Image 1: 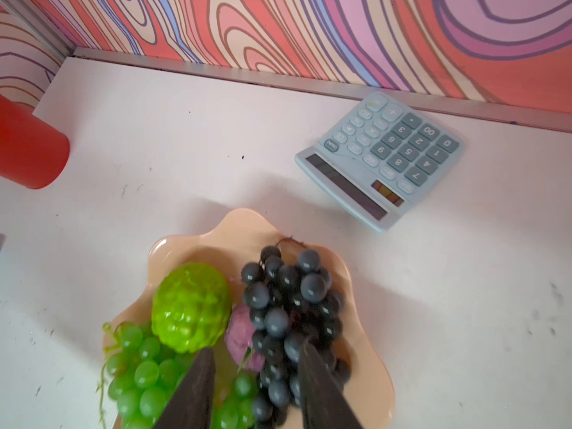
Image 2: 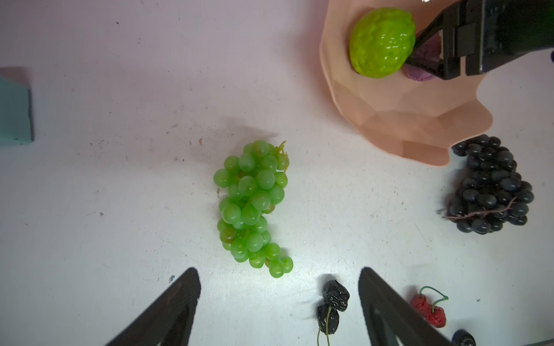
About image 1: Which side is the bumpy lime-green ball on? Left.
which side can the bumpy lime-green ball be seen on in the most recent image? Right.
